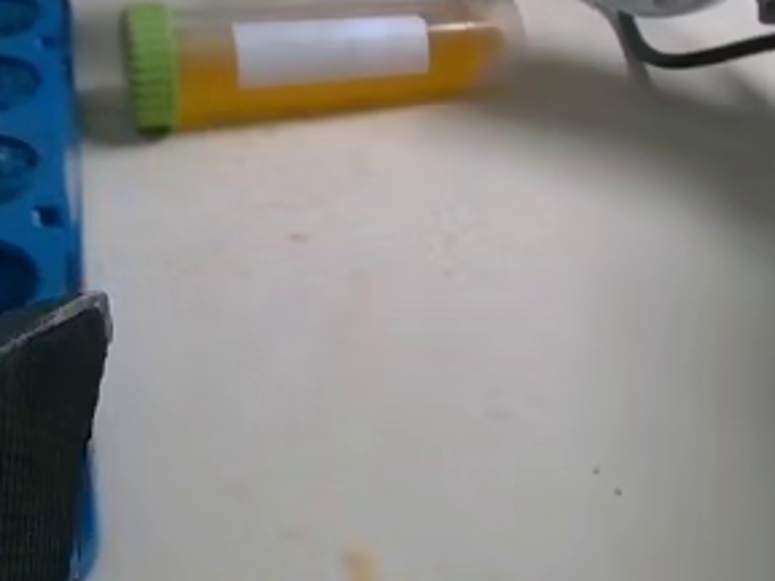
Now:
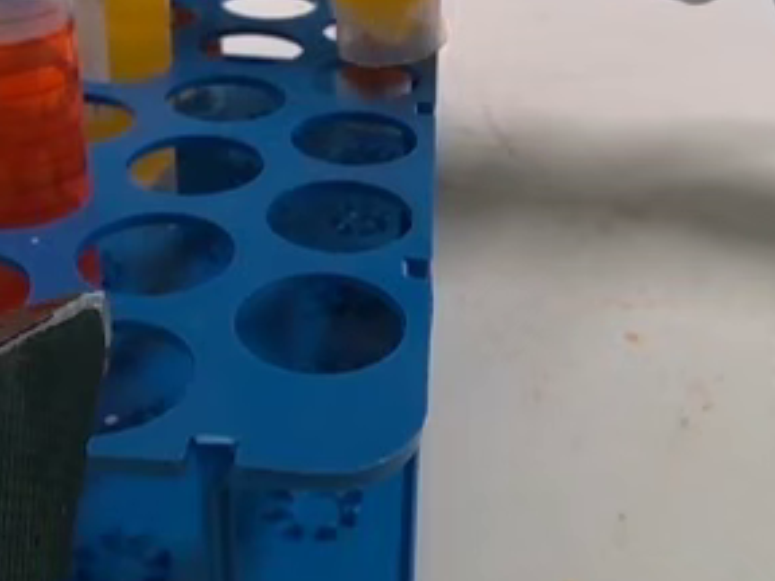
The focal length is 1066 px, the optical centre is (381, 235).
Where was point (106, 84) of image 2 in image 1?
out of view
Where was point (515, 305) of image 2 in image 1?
[176, 224]
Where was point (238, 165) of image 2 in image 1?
out of view
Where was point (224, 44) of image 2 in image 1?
out of view
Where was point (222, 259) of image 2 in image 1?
out of view
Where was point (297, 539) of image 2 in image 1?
out of view
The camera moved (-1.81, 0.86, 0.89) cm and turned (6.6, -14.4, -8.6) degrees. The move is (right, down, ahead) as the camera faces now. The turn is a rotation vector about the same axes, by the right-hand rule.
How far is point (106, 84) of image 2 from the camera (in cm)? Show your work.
Match in image 1: out of view, so can't triangulate
Estimated depth ~ 26.2 cm
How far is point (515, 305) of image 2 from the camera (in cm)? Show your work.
Match in image 1: (176, 224)
Lens distortion: small
With the camera's turn undone = (176, 224) rotated by (-6.6, 14.4, 8.6) degrees = (440, 336)
Parallax in x = 440 - 515 = -75 px
Pixels from centre = 440 - 381 = 59 px
Depth = (focal length * move right - pixels from centre * move ahead) / parallax = (1066 * (-1.81) - 59 * 0.89) / (-75) = (-1929.46 - 52.51) / (-75) = -1981.97 / (-75) = 26.4 cm
